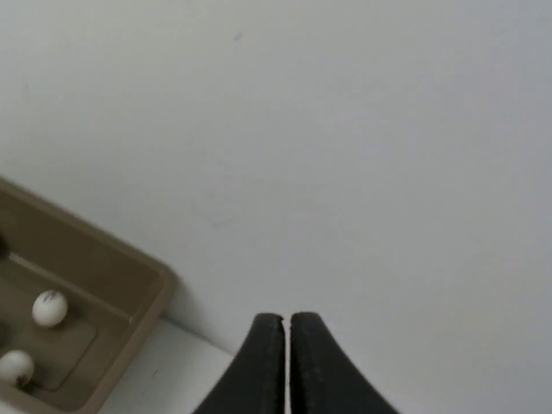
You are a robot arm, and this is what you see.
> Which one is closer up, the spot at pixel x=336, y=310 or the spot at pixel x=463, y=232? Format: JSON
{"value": "spot at pixel x=463, y=232"}
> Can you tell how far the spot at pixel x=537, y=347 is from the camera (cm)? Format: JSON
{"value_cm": 47.9}
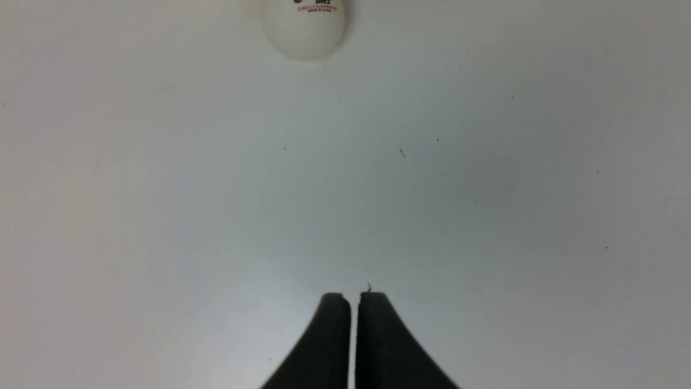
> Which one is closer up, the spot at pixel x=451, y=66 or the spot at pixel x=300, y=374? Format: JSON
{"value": "spot at pixel x=300, y=374"}
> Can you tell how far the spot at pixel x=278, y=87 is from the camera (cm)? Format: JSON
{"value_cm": 26.6}
